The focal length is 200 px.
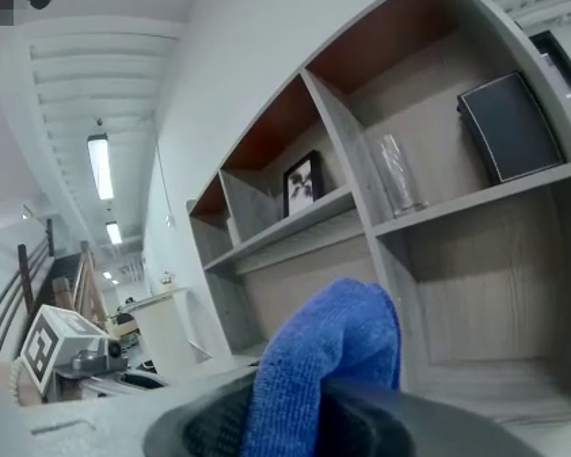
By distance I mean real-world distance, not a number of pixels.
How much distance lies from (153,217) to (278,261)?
246.3 cm

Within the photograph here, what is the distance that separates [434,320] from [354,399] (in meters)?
0.351

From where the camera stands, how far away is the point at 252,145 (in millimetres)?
467

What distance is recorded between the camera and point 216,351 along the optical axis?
4.700 feet

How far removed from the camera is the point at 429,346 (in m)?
0.293

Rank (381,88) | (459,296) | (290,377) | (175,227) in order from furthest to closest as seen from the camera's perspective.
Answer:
(175,227), (381,88), (459,296), (290,377)

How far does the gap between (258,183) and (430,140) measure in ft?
1.385

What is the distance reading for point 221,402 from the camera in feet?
0.188

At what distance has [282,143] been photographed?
49.4 centimetres

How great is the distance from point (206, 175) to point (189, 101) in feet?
1.776

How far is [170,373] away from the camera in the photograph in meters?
1.033

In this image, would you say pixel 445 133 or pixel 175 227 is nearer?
pixel 445 133

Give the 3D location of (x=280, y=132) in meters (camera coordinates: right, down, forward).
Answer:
(-0.012, -0.216, 0.449)

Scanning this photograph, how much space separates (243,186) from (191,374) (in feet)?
2.056

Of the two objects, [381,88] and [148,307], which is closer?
[381,88]

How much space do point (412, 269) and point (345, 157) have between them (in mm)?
220

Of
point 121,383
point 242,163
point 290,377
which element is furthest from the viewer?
point 242,163

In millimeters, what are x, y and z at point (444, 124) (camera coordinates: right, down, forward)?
(249, -177, 271)

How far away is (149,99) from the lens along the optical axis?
1729mm

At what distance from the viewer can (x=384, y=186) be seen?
0.321 meters

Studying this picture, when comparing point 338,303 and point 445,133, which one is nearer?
point 338,303

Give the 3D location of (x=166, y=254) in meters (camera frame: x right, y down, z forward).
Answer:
(-1.356, 0.255, 2.116)

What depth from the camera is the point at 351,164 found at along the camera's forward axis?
0.264 m
